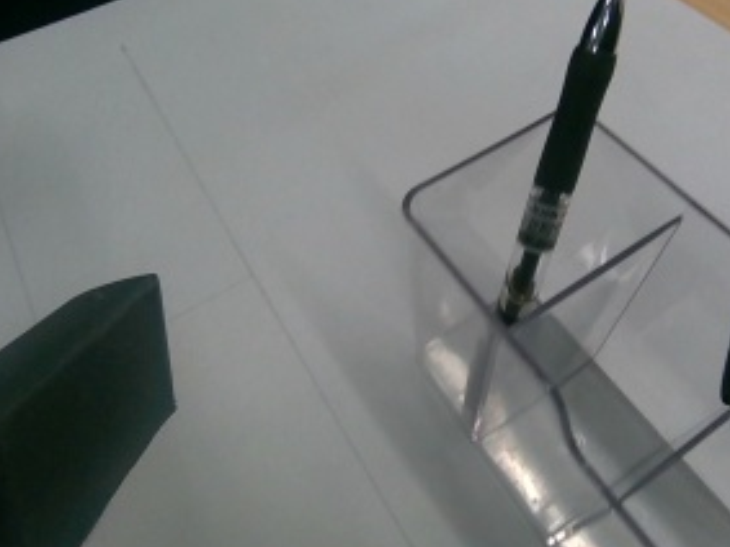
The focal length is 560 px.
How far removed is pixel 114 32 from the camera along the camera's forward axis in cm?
35.6

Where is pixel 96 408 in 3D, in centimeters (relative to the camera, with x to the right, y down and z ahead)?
(-3.3, 1.7, 7.2)

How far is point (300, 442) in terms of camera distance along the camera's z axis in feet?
0.705

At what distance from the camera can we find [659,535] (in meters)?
0.185

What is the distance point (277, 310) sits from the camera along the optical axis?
0.804 ft

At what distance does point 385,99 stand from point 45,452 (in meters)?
0.272

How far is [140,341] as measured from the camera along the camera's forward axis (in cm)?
8.2

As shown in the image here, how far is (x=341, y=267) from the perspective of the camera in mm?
253

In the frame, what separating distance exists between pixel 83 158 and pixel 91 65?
77 millimetres

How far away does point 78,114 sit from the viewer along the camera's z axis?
32.1 centimetres

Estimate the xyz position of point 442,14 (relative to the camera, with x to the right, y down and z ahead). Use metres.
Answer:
(0.048, -0.160, 0.338)

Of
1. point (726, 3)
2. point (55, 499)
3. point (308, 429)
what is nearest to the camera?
point (55, 499)

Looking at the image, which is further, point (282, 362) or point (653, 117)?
point (653, 117)

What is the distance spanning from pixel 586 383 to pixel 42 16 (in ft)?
1.385

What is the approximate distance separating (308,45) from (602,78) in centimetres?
23.4

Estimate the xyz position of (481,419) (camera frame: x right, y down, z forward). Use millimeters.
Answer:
(38, 48, 183)

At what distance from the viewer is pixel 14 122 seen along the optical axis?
0.322m

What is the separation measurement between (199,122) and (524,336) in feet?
0.777

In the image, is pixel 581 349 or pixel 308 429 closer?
pixel 581 349

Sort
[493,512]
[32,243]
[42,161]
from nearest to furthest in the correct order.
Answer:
[493,512] → [32,243] → [42,161]

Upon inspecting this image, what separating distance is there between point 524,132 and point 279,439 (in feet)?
0.470

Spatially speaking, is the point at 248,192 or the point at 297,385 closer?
the point at 297,385

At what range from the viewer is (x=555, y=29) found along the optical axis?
322 millimetres
